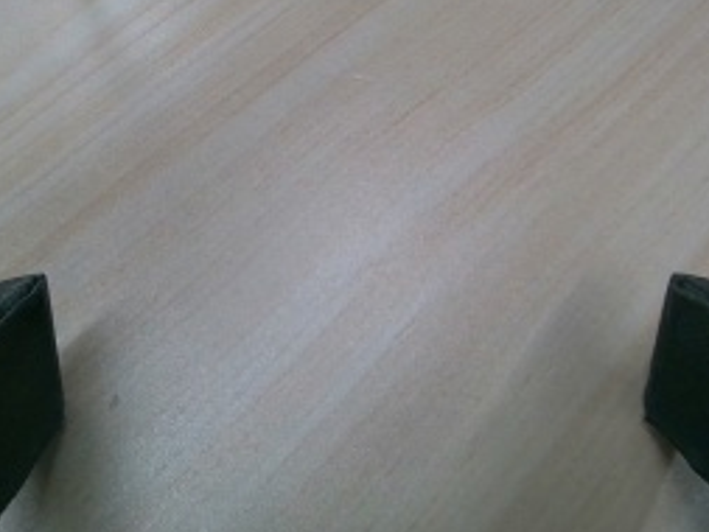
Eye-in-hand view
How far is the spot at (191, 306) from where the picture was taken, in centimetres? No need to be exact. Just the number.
10
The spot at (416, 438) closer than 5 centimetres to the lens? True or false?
False.
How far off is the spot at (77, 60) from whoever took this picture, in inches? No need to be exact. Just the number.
5
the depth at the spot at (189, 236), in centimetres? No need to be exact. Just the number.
11
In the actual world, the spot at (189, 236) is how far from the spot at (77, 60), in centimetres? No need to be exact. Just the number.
5
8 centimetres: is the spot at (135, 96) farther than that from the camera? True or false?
True.
